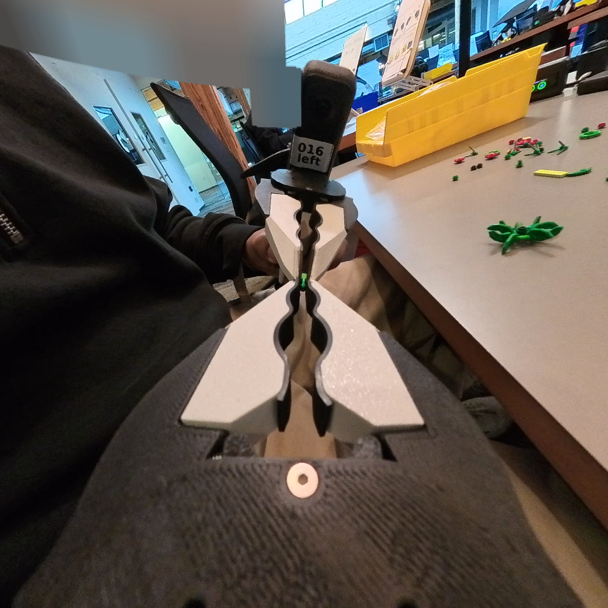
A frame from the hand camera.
What depth does the camera see the point at (332, 215) at? 21.0 cm
Which one is more distant from the lens: the point at (203, 224) or the point at (405, 160)? The point at (405, 160)
From the point at (463, 376), how far is the point at (322, 167)? 23.9 cm
Please report the distance between the lens and the point at (527, 276). 17.6 cm
How far away from the viewer does the point at (21, 459) sit? 12.4 cm
Quick one: depth of the point at (322, 167)? 25.6 cm
